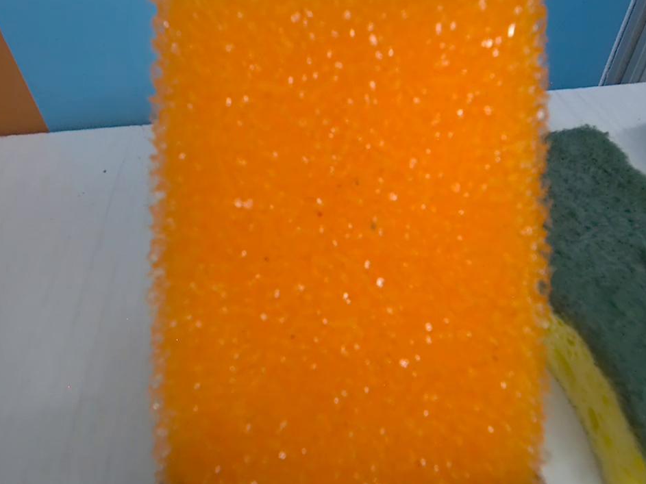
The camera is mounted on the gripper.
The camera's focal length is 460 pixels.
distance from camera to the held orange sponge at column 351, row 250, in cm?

6.8 cm

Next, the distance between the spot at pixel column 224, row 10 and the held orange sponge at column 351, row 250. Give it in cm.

3.7 cm

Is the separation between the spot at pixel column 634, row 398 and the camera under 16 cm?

yes

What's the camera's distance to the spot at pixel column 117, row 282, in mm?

159 mm

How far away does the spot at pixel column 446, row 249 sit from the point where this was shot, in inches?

2.7 in

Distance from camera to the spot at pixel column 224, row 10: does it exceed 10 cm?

no

